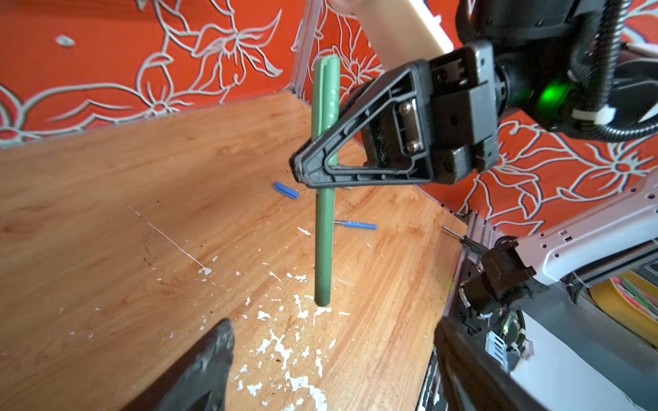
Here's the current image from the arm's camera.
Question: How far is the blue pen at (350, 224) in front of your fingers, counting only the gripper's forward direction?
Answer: 36.0 centimeters

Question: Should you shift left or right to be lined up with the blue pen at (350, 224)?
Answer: Right

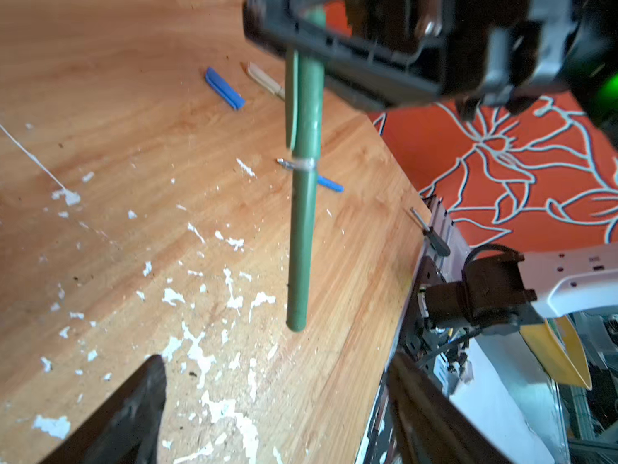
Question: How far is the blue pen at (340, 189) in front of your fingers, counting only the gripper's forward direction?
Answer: 33.1 centimeters

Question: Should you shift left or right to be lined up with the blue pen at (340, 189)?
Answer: Right

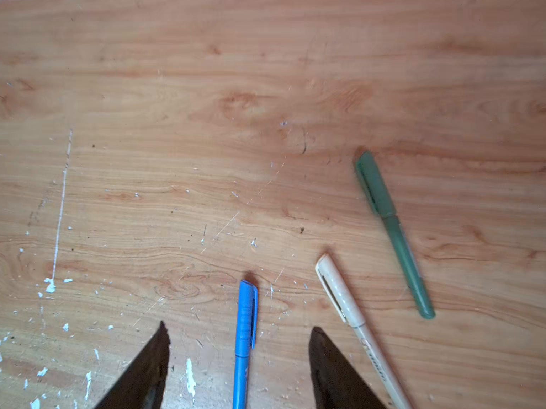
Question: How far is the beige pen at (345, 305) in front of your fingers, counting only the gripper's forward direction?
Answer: 8.0 centimeters

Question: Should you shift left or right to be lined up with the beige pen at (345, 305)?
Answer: Right

